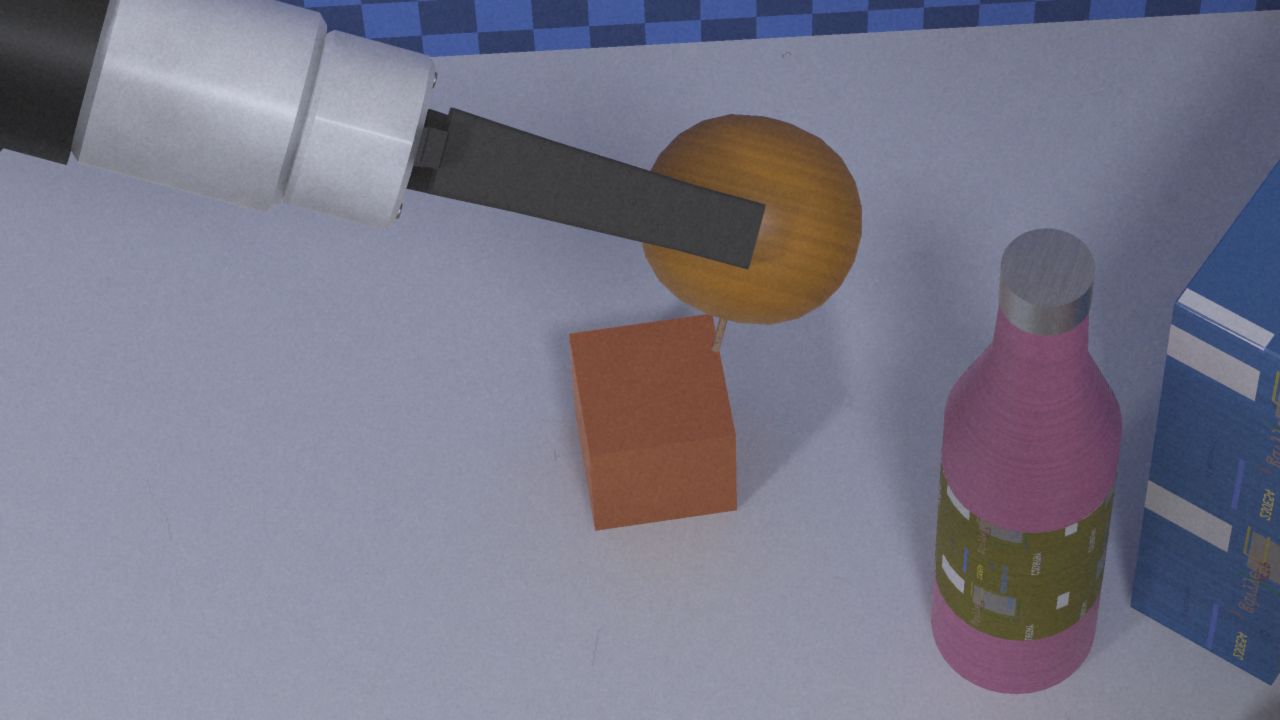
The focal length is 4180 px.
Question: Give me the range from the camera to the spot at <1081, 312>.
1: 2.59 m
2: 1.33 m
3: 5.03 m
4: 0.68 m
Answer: 2

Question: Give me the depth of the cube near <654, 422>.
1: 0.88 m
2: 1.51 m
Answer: 2

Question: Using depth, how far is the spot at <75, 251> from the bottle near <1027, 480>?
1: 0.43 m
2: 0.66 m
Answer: 1

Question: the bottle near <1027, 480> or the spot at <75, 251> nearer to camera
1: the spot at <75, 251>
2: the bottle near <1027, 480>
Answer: 2

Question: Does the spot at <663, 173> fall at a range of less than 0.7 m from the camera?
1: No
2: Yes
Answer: 1

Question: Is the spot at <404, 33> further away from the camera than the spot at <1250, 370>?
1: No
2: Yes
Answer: 2

